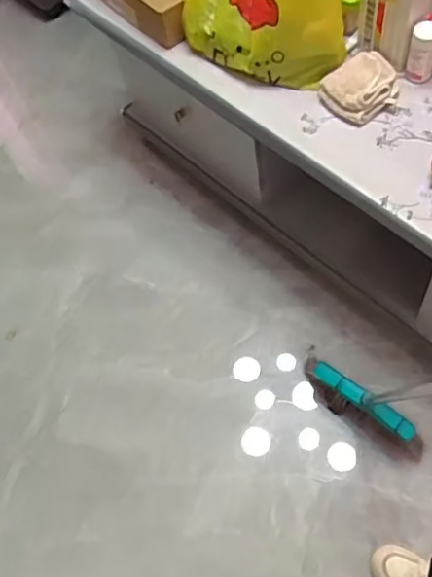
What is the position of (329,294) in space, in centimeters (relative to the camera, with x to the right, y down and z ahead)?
(27.7, 1.5, 136.3)

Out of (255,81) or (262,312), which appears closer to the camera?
(255,81)

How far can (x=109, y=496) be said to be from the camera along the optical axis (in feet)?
3.887

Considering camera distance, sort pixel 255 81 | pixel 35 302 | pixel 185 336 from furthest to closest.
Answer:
pixel 35 302 → pixel 185 336 → pixel 255 81

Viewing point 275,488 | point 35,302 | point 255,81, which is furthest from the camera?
point 35,302

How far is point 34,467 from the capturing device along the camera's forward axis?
4.238 feet

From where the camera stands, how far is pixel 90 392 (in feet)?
4.455

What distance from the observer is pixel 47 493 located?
4.013ft

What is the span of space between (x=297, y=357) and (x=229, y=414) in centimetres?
20.3

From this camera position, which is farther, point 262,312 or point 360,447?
point 262,312

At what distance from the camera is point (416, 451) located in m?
1.171

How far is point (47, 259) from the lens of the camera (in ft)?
5.110

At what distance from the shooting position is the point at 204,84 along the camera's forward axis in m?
1.125

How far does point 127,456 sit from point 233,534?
27.7cm

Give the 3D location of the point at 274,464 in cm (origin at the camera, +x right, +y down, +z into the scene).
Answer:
(13.0, 38.6, 122.5)

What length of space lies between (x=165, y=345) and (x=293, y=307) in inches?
12.72

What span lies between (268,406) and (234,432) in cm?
9.5

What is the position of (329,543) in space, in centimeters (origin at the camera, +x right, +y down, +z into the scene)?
(23.2, 52.1, 113.0)

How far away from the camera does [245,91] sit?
1.078 metres

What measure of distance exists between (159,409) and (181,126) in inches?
27.50

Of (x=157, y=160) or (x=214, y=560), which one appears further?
(x=157, y=160)

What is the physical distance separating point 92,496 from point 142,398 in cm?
23.3

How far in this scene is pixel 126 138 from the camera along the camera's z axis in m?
1.655
